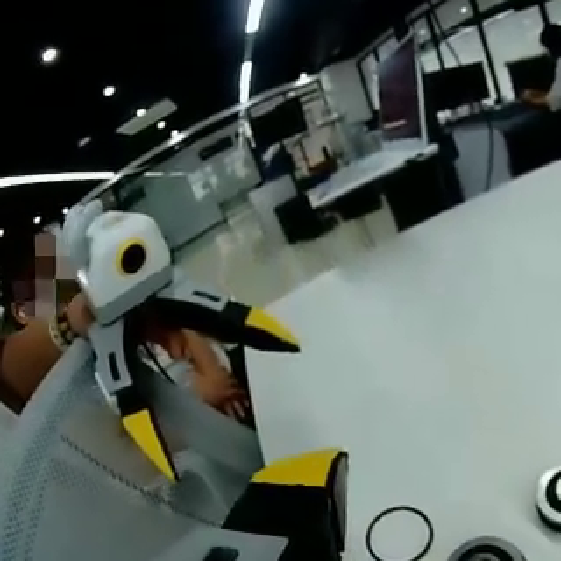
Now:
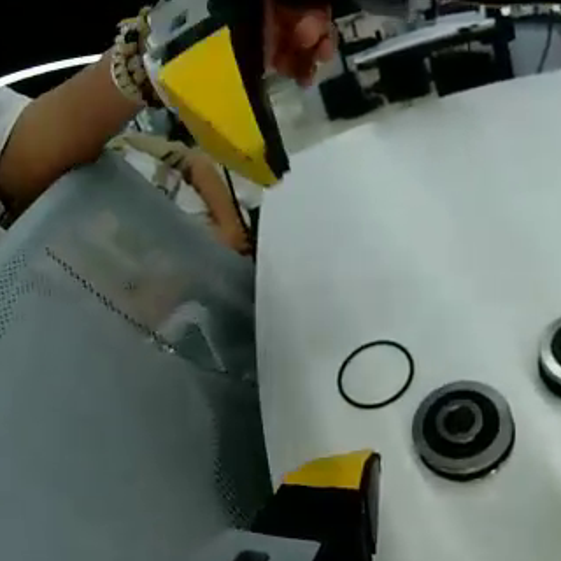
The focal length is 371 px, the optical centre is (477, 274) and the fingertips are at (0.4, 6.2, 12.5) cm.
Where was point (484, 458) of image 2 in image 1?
out of view
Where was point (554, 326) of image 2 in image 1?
[547, 477]
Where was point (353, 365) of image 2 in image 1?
[377, 530]
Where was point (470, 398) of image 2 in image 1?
[489, 552]
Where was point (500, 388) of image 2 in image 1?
[510, 538]
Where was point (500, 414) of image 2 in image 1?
out of view
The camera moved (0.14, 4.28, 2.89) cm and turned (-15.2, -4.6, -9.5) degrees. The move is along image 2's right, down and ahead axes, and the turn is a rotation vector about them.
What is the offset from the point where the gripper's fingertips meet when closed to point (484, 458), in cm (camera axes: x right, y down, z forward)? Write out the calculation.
In image 1: out of view, so can't triangulate
Estimated depth ≈ 12.9 cm
Right of the camera ≈ 0.3 cm
Down from the camera ≈ 7.0 cm
From the fingertips = (right, down, depth) - fingertips = (0.3, 7.0, 12.9) - (0.4, 6.2, 12.5) = (-0.1, 0.8, 0.4) cm
Between the fingers? yes
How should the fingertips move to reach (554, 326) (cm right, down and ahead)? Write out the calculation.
In image 1: (547, 477)
Lens distortion: too large to triangulate
Estimated depth ≈ 17.1 cm
Right of the camera = (x - centre x) × depth / focal length = (554 - 477) × 17.1 / 371 = 3.5 cm
Down from the camera = (y - centre y) × depth / focal length = (326 - 274) × 17.1 / 371 = 2.4 cm
From the fingertips = (right, down, depth) - fingertips = (3.5, 2.4, 17.1) - (0.4, 6.2, 12.5) = (3.1, -3.8, 4.6) cm
Between the fingers? no
